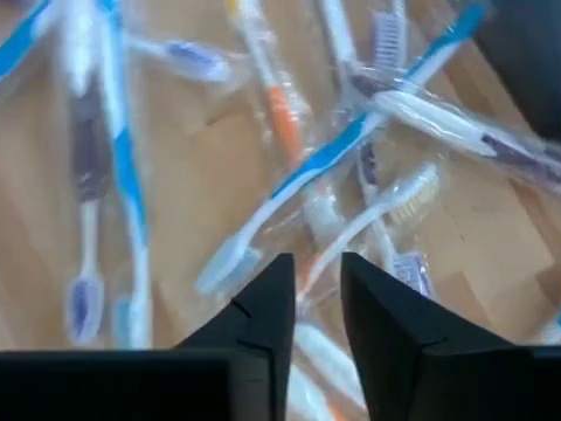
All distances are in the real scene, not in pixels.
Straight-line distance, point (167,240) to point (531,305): 18 cm.
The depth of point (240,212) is 18 cm.
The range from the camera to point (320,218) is 18 cm.
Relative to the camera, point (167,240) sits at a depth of 18 cm.
